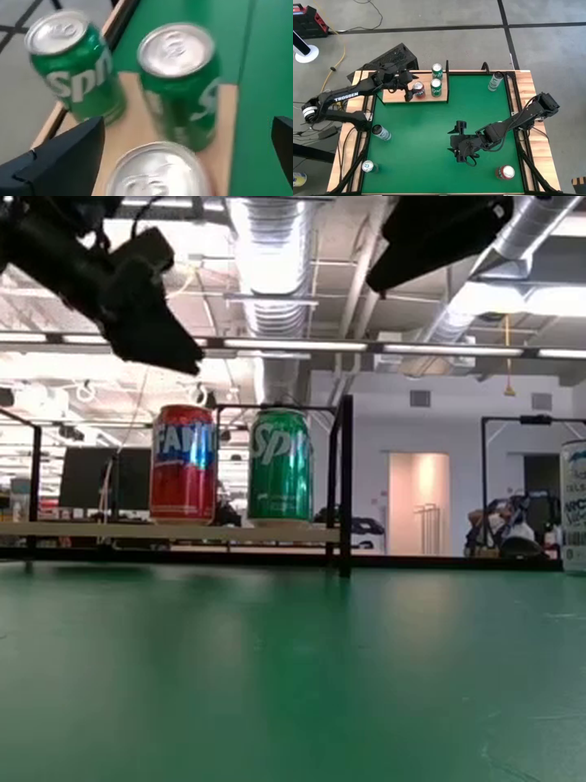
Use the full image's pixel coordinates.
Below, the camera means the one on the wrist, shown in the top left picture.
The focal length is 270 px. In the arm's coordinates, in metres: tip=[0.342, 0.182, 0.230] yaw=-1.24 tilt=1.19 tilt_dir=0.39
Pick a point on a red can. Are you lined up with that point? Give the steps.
Red can: at (158, 188)
Spot straight below the gripper: (196, 179)
Offset right in the picture ≈ -0.020 m
Offset up in the picture ≈ -0.004 m
Picture right, in the arm's axes = (cos(yaw), sin(yaw)) = (cos(-1.24), sin(-1.24)) = (0.325, -0.946)
Picture up, in the arm's axes = (-sin(yaw), cos(yaw)) = (0.946, 0.325)
Move = offset right × picture right + offset up × picture up = -0.020 × (0.325, -0.946) + (-0.004) × (0.946, 0.325) = (-0.010, 0.018) m
Goal = tip + move = (0.342, 0.182) + (-0.010, 0.018) = (0.332, 0.200) m
Distance to move = √((-0.010)² + 0.018²) = 0.021 m
Lined up (within 0.02 m)? 0.021 ≥ 0.02, so no
